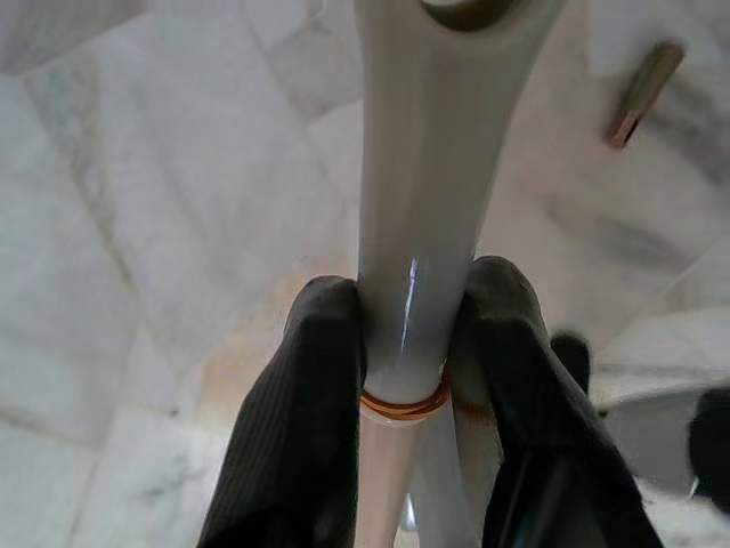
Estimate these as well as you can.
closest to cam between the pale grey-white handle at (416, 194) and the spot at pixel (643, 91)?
Pretty sure it's the pale grey-white handle at (416, 194).
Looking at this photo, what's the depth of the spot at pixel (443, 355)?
Roughly 0.095 m.
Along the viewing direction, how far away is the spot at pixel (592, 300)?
It's 0.657 m away.
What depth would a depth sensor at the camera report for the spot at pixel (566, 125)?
0.658 m or so.
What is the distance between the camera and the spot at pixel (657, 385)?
Looks like 0.654 m.
